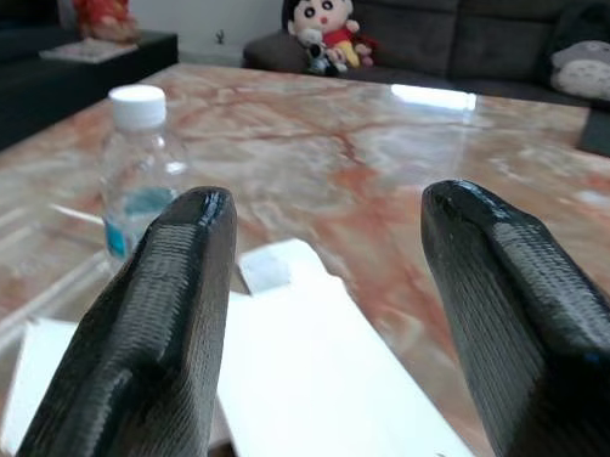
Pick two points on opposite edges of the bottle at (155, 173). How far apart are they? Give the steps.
Real size: about 4.6 cm
Opposite edges: (102, 173), (186, 173)
Size in the image = 186 - 102 = 84 px
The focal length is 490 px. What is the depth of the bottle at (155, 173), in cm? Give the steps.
Depth = focal length * real size / size in the image = 490 * 4.6 / 84 = 26.8 cm
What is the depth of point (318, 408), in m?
0.241
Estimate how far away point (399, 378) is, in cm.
26.6
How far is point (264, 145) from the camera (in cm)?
56.5
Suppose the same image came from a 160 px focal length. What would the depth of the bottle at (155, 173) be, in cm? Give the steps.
Depth = focal length * real size / size in the image = 160 * 4.6 / 84 = 8.8 cm
